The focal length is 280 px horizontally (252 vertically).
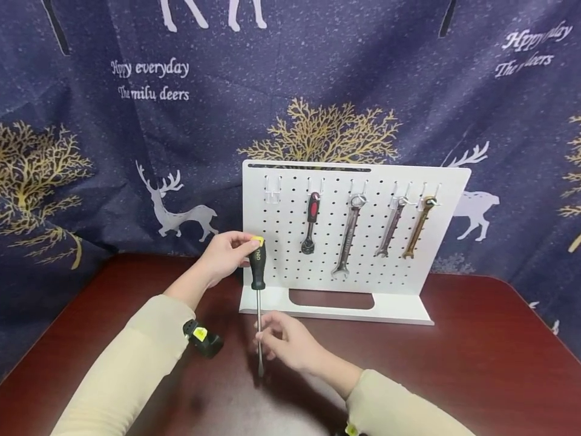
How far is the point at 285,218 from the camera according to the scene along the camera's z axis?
0.56m

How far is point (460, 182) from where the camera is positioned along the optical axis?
1.729 ft

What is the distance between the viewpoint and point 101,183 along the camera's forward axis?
0.55 meters

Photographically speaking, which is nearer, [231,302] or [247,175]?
[247,175]

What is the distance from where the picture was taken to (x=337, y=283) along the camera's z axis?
64.7cm

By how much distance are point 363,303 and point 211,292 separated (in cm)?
33.3

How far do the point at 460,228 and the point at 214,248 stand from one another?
1.818 ft

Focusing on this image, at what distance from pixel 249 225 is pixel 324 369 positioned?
0.31 meters

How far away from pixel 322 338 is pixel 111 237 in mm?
523

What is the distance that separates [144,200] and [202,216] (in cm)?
13.3

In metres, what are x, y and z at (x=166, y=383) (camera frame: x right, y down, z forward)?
(-0.210, 0.312, 0.463)

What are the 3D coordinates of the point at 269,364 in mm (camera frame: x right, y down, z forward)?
(-38, 285, 494)

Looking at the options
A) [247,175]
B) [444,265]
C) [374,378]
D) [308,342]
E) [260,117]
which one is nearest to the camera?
[374,378]

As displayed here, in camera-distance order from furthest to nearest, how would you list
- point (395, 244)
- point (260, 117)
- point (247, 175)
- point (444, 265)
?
point (444, 265) → point (395, 244) → point (247, 175) → point (260, 117)

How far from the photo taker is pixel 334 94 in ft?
1.47

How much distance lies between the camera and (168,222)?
23.40 inches

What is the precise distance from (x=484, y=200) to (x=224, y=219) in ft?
1.81

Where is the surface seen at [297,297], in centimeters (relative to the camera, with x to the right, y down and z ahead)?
(1.4, 19.8, 63.8)

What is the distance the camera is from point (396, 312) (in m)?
0.62

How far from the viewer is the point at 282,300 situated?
0.63 metres

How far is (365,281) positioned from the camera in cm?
64.4

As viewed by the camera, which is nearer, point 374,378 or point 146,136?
point 374,378

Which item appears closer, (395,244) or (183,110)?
(183,110)
